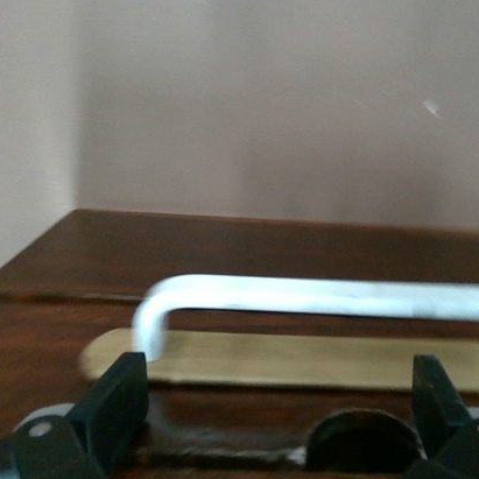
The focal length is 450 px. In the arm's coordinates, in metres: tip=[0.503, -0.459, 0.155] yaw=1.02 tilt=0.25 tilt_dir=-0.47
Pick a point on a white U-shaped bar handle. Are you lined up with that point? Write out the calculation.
White U-shaped bar handle: at (356, 302)
Going straight down, the gripper lands at: (281, 347)
Offset right in the image ≈ 0.028 m
Offset up in the image ≈ 0.027 m
Image right, in the arm's axes = (cos(yaw), sin(yaw)) = (cos(1.02), sin(1.02)) = (0.523, 0.852)
Image up, in the arm's axes = (-sin(yaw), cos(yaw)) = (-0.852, 0.523)
Move = offset right · image right + offset up · image up = 0.028 · (0.523, 0.852) + 0.027 · (-0.852, 0.523) = (-0.008, 0.038) m
Target = tip + move = (0.503, -0.459) + (-0.008, 0.038) = (0.495, -0.421) m
Distance to move = √((-0.008)² + 0.038²) = 0.039 m
Lined up (within 0.02 m)? 0.039 ≥ 0.02, so no
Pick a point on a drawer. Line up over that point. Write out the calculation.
Drawer: at (340, 360)
Going straight down, the gripper lands at: (281, 347)
Offset right in the image ≈ 0.024 m
Offset up in the image ≈ -0.005 m
Image right, in the arm's axes = (cos(yaw), sin(yaw)) = (cos(1.02), sin(1.02)) = (0.523, 0.852)
Image up, in the arm's axes = (-sin(yaw), cos(yaw)) = (-0.852, 0.523)
Move = offset right · image right + offset up · image up = 0.024 · (0.523, 0.852) + (-0.005) · (-0.852, 0.523) = (0.017, 0.018) m
Target = tip + move = (0.503, -0.459) + (0.017, 0.018) = (0.520, -0.441) m
Distance to move = √(0.017² + 0.018²) = 0.025 m
Already lined up (within 0.02 m)? 0.025 ≥ 0.02, so no
